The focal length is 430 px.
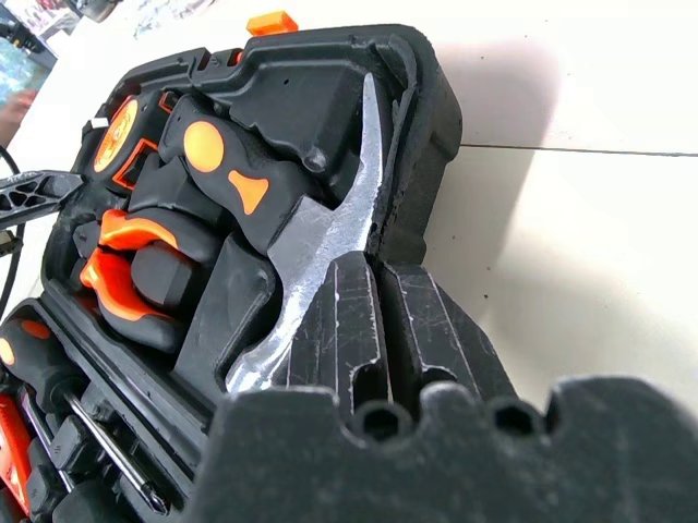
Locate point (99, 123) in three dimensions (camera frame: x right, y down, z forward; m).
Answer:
(-0.146, -0.080, 0.256)

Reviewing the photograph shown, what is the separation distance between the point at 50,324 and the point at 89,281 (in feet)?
0.133

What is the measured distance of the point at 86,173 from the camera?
0.256 m

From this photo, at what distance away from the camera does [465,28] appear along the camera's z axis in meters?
0.173

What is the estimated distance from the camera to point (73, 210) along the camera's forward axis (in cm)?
25.4

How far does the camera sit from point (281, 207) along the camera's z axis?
0.142 meters

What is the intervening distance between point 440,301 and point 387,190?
0.141 ft

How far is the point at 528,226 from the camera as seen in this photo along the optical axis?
12.8cm

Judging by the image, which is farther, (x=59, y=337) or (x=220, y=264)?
(x=59, y=337)

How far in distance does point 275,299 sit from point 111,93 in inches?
7.84

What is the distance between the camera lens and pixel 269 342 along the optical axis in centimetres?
12.3

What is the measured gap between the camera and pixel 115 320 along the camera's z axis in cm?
18.0

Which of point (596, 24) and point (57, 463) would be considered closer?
point (596, 24)

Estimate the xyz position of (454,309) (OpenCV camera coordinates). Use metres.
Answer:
(0.019, 0.009, 0.074)

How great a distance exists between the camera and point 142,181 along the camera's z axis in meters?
0.209

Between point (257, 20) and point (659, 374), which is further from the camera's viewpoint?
point (257, 20)

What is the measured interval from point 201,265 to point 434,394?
5.31 inches

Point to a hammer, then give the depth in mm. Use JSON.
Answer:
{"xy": [317, 250], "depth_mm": 120}
